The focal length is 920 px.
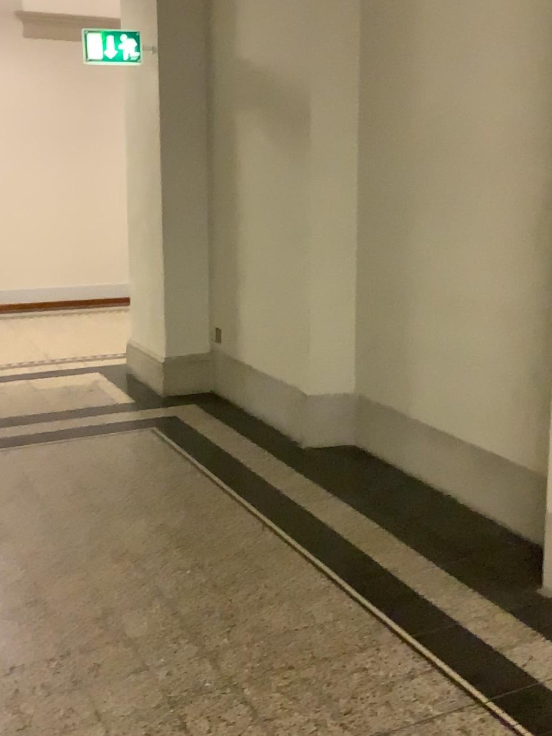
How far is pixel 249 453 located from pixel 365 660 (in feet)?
6.84

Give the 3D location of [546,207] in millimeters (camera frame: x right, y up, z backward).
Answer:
(1067, 632, -3573)

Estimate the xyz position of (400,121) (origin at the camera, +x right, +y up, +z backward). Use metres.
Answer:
(0.60, 1.20, -4.38)

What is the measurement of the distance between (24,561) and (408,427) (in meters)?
1.97

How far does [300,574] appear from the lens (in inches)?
140

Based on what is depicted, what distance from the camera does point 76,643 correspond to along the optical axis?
9.96 feet

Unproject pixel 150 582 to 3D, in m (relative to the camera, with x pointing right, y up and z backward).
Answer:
(-0.47, -0.80, -3.47)

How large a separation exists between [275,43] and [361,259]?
1213 mm

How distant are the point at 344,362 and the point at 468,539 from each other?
1.41 m

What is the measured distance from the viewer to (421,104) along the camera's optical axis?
4.20 m

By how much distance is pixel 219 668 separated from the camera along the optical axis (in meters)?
2.90

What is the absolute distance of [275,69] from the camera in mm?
4724

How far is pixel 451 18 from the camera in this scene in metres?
3.93

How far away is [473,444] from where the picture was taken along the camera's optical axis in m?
4.13

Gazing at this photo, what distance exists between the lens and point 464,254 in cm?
404

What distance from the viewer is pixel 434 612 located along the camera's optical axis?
3.24 m

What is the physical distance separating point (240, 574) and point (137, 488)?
41.7 inches
